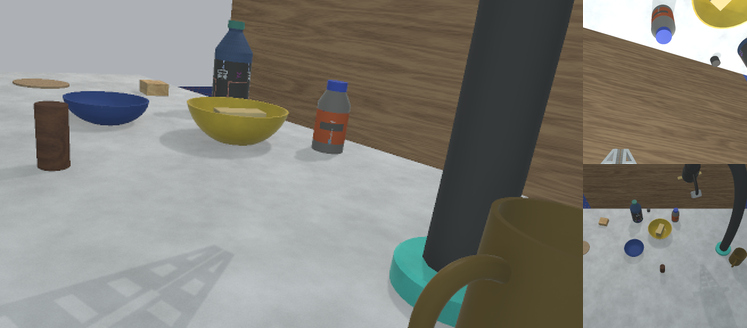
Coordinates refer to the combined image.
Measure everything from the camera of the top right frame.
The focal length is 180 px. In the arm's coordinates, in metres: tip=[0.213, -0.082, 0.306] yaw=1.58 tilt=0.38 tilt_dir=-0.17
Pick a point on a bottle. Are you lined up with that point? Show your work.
Bottle: pixel (662, 24)
Where the gripper would land: (642, 6)
Error right in the image: about 0.042 m
Error up in the image: about 0.001 m
Image right, in the arm's axes = (cos(yaw), sin(yaw)) = (cos(1.58), sin(1.58)) = (-0.009, 1.000)
Image up, in the arm's axes = (-sin(yaw), cos(yaw)) = (-1.000, -0.009)
Move = error right * image right + error up * image up = 0.042 * (-0.009, 1.000) + 0.001 * (-1.000, -0.009) = (-0.001, 0.042) m
Target = tip + move = (0.213, -0.082) + (-0.001, 0.042) = (0.212, -0.040) m
Distance to move = sqrt((-0.001)^2 + 0.042^2) = 0.042 m
Lined up (within 0.02 m)? 0.042 >= 0.02, so no
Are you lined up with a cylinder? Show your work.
Cylinder: pixel (715, 61)
Where the gripper would land: (642, 6)
Error right in the image: about 0.195 m
Error up in the image: about -0.118 m
Image right, in the arm's axes = (cos(yaw), sin(yaw)) = (cos(1.58), sin(1.58)) = (-0.009, 1.000)
Image up, in the arm's axes = (-sin(yaw), cos(yaw)) = (-1.000, -0.009)
Move = error right * image right + error up * image up = 0.195 * (-0.009, 1.000) + (-0.118) * (-1.000, -0.009) = (0.116, 0.196) m
Target = tip + move = (0.213, -0.082) + (0.116, 0.196) = (0.329, 0.114) m
Distance to move = sqrt(0.116^2 + 0.196^2) = 0.228 m
Lined up (within 0.02 m)? 0.228 >= 0.02, so no
